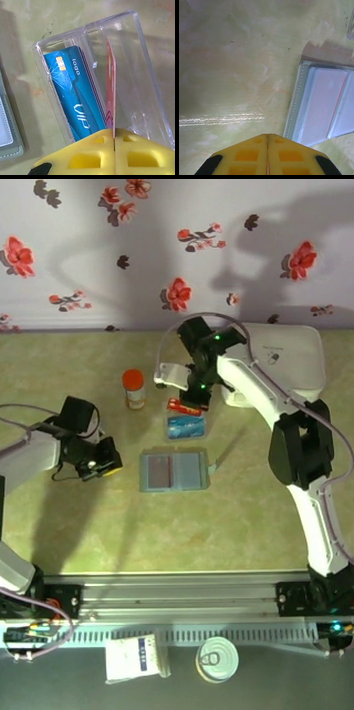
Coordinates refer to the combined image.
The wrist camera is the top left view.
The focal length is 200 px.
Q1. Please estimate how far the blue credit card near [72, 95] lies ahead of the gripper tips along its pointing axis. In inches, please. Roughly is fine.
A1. 2

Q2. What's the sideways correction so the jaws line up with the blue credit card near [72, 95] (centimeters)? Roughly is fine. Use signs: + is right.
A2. -3

